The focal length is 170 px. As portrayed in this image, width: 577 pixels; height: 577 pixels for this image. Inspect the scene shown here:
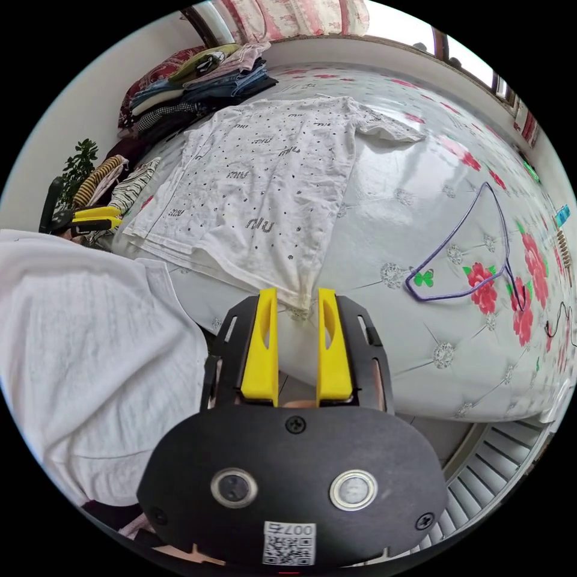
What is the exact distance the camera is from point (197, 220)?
25.8 centimetres

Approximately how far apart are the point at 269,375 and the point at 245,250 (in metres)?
0.177

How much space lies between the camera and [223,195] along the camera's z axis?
0.260 metres

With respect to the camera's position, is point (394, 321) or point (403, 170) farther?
point (403, 170)

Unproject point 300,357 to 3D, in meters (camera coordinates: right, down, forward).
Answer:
(0.013, 0.072, 0.182)

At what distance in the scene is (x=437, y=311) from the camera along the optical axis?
0.159 m

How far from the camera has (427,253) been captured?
177 mm

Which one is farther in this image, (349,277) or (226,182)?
(226,182)

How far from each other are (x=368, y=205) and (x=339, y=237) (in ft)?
0.241

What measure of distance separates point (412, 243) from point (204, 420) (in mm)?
263

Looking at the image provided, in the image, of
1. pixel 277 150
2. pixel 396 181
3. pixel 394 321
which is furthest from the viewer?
pixel 277 150

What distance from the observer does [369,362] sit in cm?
6.6

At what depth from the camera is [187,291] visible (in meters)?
0.228

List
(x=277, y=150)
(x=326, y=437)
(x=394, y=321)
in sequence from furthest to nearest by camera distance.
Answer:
(x=277, y=150) > (x=394, y=321) > (x=326, y=437)

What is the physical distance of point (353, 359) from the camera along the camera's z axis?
68 millimetres

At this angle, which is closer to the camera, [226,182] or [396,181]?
[396,181]

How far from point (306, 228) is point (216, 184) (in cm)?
22.2

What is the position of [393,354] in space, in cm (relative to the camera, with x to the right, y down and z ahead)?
(11.8, 6.9, 16.1)

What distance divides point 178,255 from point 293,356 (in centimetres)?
24.2

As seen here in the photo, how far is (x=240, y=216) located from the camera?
23.7 centimetres

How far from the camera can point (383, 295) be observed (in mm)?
178

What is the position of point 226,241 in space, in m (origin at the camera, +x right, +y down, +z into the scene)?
(-0.086, -0.071, 0.216)

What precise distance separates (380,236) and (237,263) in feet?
0.621
